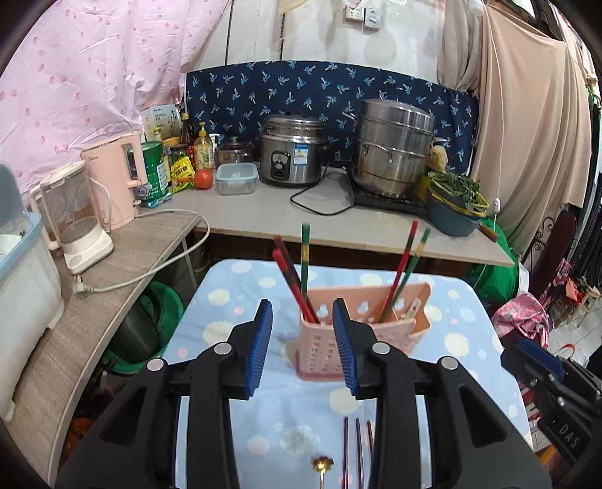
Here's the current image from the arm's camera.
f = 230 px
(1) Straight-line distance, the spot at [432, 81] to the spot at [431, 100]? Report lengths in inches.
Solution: Just about 7.4 inches.
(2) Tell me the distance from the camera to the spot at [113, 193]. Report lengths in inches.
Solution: 17.7 inches, roughly.
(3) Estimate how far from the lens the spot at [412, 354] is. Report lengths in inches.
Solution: Estimated at 13.6 inches.
